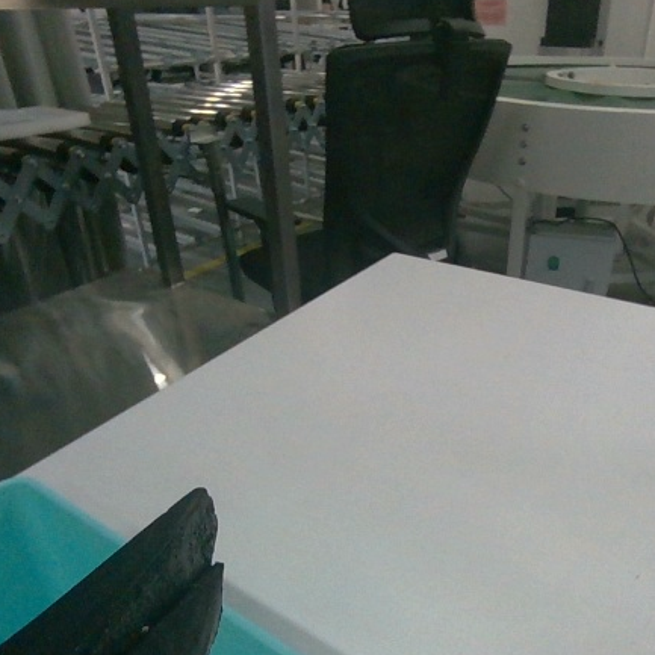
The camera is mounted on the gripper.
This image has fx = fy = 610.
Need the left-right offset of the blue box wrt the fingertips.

left: 8.6 inches

